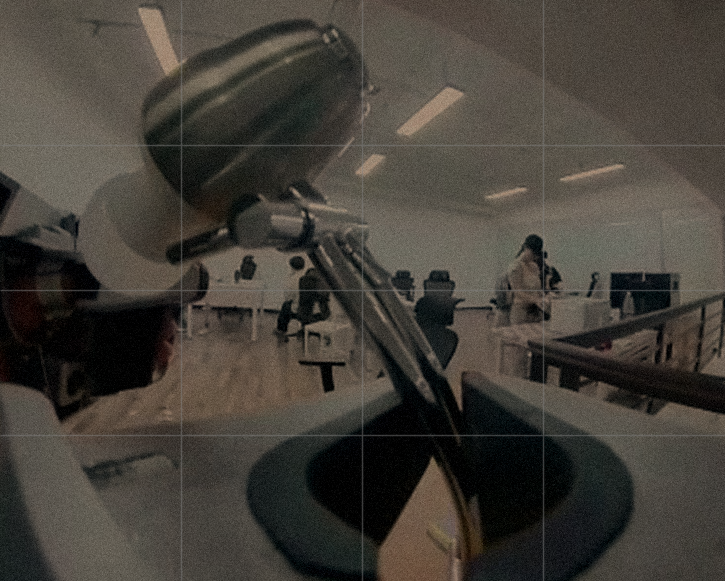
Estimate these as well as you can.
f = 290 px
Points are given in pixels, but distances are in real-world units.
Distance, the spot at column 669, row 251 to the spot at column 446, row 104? 4.30 meters
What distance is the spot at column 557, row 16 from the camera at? 0.65 meters
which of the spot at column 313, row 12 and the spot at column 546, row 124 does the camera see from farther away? The spot at column 546, row 124
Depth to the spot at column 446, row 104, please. 2.34 meters
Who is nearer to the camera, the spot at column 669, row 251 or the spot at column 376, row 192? The spot at column 669, row 251
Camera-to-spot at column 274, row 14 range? 2.07 meters
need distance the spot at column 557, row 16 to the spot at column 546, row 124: 3.81 meters
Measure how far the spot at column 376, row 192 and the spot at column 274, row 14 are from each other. 3.70 meters
